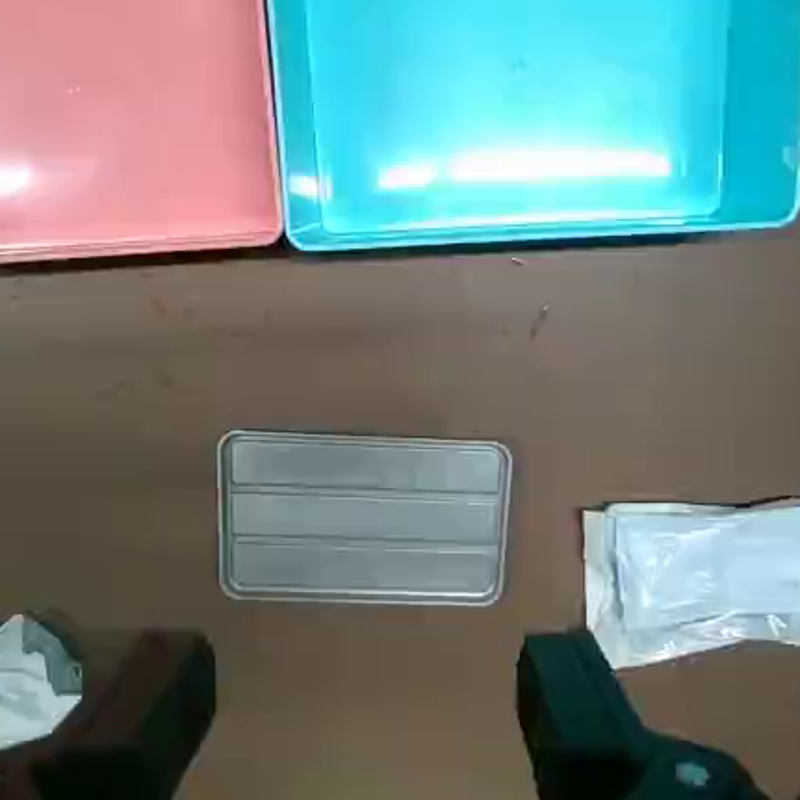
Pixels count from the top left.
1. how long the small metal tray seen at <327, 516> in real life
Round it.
About 24 cm.
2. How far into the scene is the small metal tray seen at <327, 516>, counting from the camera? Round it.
About 59 cm from the camera.
